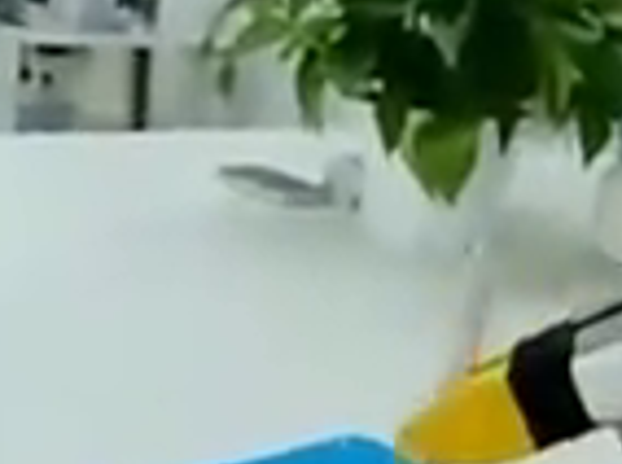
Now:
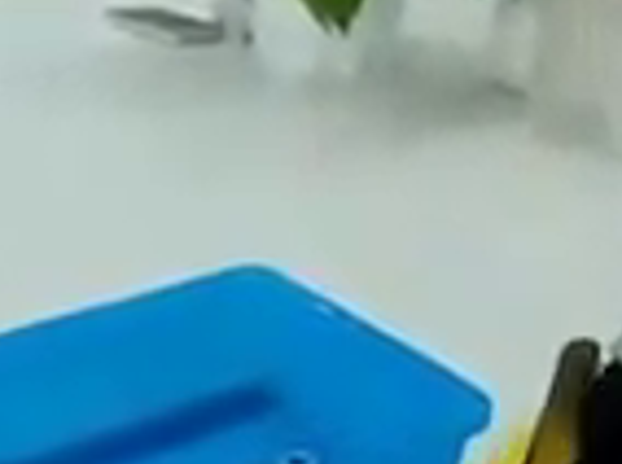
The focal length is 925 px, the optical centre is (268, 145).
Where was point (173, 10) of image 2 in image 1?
[281, 171]
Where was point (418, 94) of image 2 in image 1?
[521, 267]
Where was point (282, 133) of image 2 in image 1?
[386, 301]
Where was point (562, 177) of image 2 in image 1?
out of view
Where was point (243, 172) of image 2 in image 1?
[347, 339]
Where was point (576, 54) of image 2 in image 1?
out of view
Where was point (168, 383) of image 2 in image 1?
out of view
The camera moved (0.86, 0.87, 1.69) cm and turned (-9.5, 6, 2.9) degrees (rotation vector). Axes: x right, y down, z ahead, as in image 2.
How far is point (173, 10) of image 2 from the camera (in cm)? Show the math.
Same point in image 1: (281, 171)
Lens distortion: small
With the camera's turn undone = (281, 171) rotated by (9.5, -6, -2.9) degrees = (181, 18)
Shift in x = 181 - 173 = 8 px, too small to triangulate
Depth ~ 106.2 cm
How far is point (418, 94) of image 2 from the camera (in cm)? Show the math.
Same point in image 1: (521, 267)
Lens distortion: too large to triangulate
Depth ~ 81.3 cm
